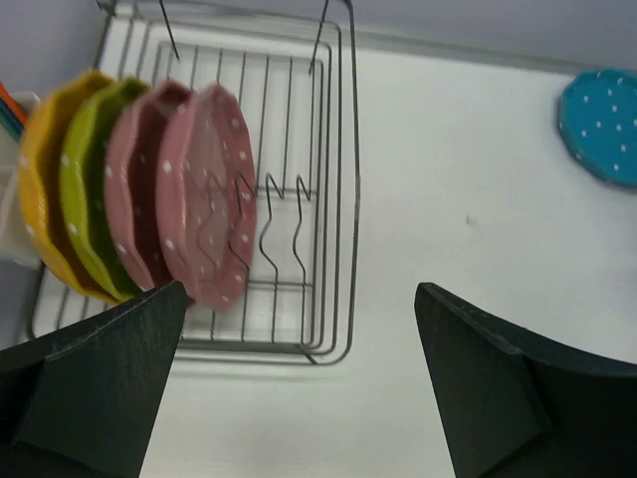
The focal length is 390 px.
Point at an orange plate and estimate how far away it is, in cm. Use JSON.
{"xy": [40, 170], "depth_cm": 24.8}
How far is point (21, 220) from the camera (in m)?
0.28
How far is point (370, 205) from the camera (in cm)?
47.3
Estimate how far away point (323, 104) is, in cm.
51.3
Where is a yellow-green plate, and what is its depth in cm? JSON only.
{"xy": [85, 189], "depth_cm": 25.2}
